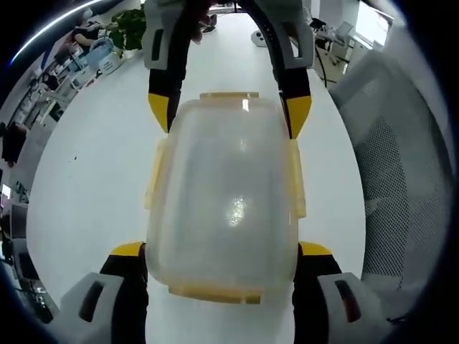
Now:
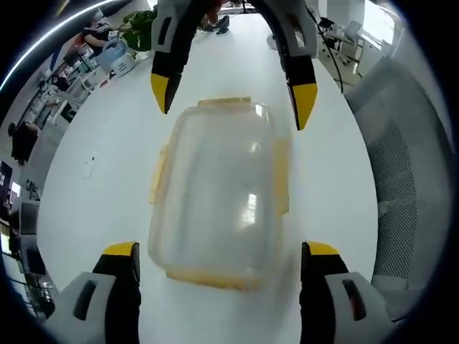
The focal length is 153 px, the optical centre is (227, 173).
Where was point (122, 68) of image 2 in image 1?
[108, 67]
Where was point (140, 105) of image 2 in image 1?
[121, 104]
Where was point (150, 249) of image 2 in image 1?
hidden
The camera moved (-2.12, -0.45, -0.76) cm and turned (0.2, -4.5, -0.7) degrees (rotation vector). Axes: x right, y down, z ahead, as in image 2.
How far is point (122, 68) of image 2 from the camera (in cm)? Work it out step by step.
In image 1: (108, 67)
Lens distortion: too large to triangulate
Estimated depth ≈ 45.1 cm
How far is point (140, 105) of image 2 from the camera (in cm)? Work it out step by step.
In image 1: (121, 104)
Lens distortion: too large to triangulate
Estimated depth ≈ 31.3 cm
